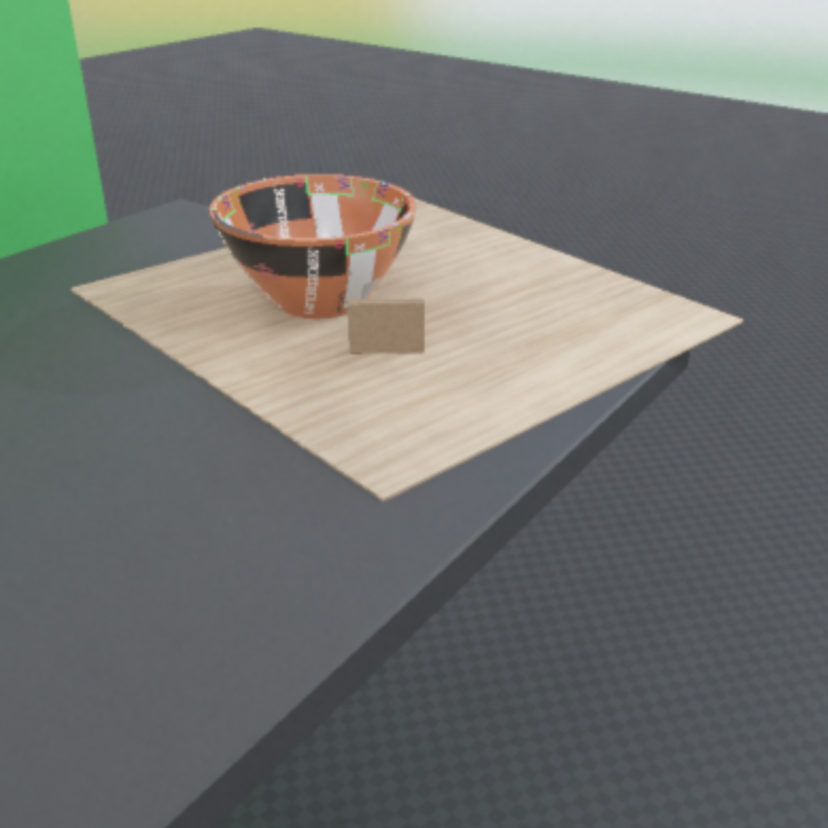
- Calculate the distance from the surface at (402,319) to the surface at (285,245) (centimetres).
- 9.2 cm
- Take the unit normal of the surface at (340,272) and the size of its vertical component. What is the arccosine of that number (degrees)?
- 63°
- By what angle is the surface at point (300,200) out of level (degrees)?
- 68°
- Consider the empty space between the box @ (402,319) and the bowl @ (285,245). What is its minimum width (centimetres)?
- 2.6 cm
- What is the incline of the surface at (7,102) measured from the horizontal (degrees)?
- 90°
